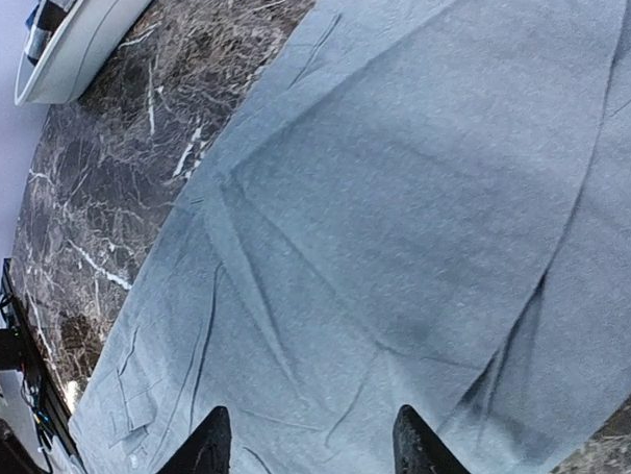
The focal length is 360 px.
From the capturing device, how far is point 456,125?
13.7 centimetres

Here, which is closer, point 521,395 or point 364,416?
point 521,395

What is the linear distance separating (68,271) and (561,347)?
41.4 cm

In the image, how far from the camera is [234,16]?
0.230m

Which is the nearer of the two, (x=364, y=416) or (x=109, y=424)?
(x=364, y=416)

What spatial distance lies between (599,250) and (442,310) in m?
0.067

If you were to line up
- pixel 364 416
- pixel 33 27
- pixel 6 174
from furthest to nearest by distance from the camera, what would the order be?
pixel 6 174 → pixel 33 27 → pixel 364 416

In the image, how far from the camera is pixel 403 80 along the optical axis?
152mm

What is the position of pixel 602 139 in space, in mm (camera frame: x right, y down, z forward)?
(113, -39, 106)

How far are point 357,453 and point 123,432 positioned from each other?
209mm

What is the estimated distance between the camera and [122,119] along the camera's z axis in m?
0.290

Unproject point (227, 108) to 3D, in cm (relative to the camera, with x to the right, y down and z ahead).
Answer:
(-5.7, -8.4, 21.8)

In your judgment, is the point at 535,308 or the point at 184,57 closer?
the point at 535,308

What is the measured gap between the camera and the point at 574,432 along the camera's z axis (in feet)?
0.320

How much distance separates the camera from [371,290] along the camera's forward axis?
0.148 metres

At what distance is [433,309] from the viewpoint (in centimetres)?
13.4

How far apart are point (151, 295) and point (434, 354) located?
0.626 feet

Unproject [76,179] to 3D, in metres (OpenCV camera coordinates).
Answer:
(-0.263, -0.064, 0.329)

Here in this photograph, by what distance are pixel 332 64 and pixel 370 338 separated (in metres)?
0.138

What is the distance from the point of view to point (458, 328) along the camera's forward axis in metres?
0.127

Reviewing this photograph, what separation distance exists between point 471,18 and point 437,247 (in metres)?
0.111

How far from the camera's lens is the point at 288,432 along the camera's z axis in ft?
0.519

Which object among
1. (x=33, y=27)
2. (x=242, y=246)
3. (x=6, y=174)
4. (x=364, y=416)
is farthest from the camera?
(x=6, y=174)
